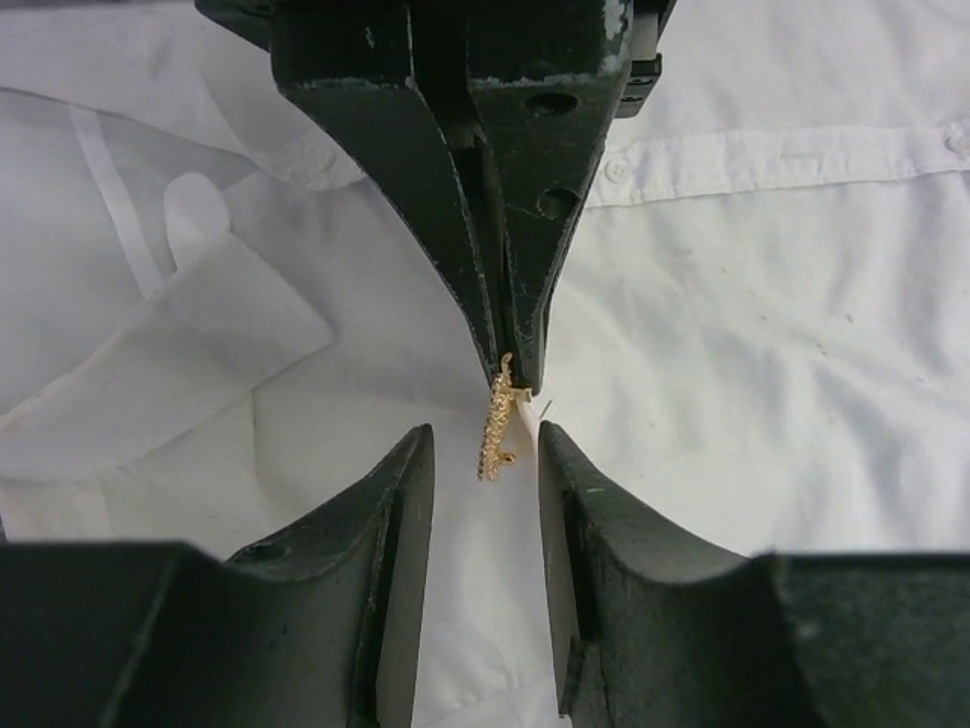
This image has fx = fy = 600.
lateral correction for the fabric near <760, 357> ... Right
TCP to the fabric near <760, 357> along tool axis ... 3.2 in
